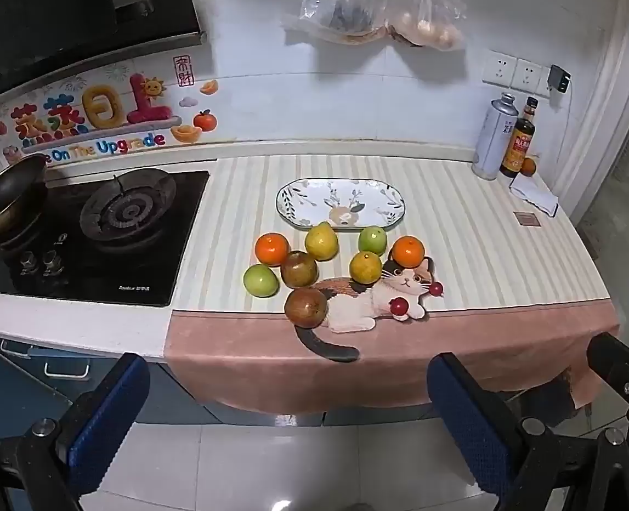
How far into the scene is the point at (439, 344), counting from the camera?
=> Measured from the camera, the point at (439, 344) is 533 millimetres away.
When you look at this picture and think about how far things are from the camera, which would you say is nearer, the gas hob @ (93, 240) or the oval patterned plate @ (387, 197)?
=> Of the gas hob @ (93, 240) and the oval patterned plate @ (387, 197), the shallower in depth is the gas hob.
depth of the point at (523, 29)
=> Relative to the camera, the point at (523, 29) sits at a depth of 565 millimetres.
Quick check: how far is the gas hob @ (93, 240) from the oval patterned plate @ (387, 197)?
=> From the gas hob @ (93, 240) to the oval patterned plate @ (387, 197) it is 658 millimetres.
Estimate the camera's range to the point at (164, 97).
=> The camera sees the point at (164, 97) at a depth of 714 millimetres.
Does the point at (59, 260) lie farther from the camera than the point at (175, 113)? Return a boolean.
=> false
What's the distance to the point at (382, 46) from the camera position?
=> The point at (382, 46) has a depth from the camera of 647 millimetres.
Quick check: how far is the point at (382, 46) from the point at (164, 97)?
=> The point at (382, 46) and the point at (164, 97) sit about 539 millimetres from each other.
